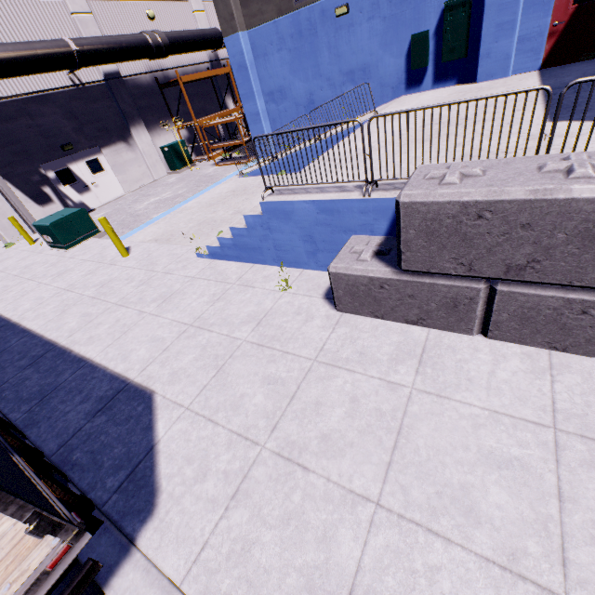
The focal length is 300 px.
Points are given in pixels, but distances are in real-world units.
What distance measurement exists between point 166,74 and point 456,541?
77.6ft

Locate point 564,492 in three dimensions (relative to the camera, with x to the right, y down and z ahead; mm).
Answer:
(2118, 1543, 2357)

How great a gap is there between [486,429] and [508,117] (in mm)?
6285

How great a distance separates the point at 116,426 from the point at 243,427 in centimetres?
179

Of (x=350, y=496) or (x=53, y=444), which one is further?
(x=53, y=444)

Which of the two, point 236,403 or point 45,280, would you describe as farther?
point 45,280

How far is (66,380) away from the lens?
4.84 m

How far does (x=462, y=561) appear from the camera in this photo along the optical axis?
2.18 m

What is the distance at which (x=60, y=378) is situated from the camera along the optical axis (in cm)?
491

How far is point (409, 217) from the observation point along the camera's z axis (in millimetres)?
3178

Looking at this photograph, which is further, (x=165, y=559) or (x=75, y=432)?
(x=75, y=432)

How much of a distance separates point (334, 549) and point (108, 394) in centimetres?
371

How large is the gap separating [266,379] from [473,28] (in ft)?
42.2

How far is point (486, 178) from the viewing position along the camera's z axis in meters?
2.91

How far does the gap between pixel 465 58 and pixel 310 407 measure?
506 inches

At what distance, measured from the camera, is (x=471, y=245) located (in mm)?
3051

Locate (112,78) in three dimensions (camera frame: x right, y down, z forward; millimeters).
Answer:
(-9503, -11217, 15242)

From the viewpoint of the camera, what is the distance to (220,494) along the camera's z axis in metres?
2.93

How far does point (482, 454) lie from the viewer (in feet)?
8.84

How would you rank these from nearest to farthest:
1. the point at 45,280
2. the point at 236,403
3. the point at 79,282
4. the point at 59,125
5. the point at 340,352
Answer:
the point at 236,403
the point at 340,352
the point at 79,282
the point at 45,280
the point at 59,125

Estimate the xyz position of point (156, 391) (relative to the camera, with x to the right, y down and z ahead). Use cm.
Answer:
(-199, 133, 420)

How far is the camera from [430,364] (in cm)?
354

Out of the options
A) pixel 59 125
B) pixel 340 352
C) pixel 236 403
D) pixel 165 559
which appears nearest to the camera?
pixel 165 559
